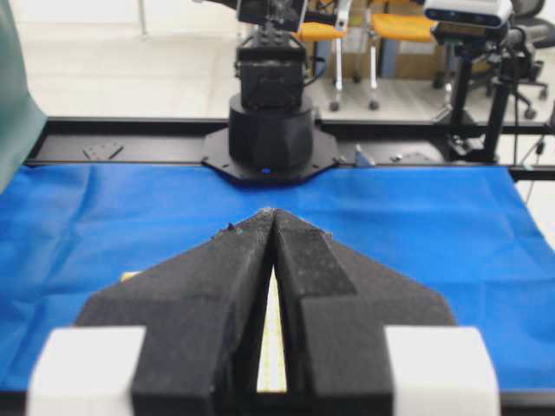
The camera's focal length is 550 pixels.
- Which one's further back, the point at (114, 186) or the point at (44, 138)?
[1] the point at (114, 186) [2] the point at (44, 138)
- [2] the point at (44, 138)
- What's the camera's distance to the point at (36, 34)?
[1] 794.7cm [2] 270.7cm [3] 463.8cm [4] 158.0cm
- [3] 463.8cm
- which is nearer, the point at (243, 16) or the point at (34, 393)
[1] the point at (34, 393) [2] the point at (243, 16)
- [1] the point at (34, 393)
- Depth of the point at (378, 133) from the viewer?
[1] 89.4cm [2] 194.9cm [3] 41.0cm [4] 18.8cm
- [1] 89.4cm
